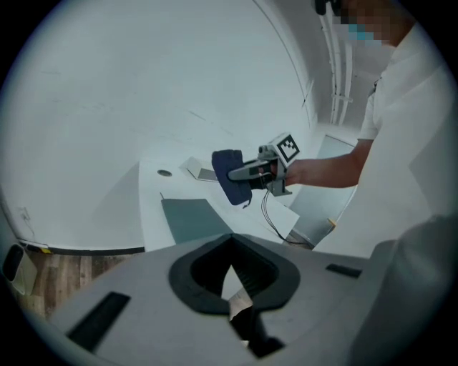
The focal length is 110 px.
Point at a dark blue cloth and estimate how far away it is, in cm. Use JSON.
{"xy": [225, 160], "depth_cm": 25.5}
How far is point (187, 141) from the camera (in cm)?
56.5
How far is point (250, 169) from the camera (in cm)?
24.0
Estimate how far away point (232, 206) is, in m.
0.452
